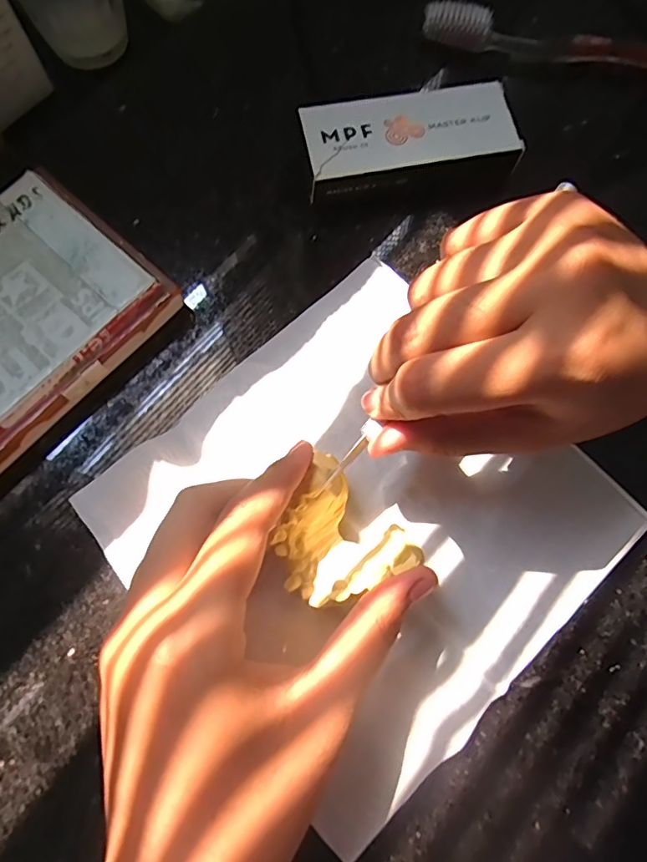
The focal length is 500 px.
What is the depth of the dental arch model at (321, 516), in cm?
18.6
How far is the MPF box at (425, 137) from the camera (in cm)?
24.7
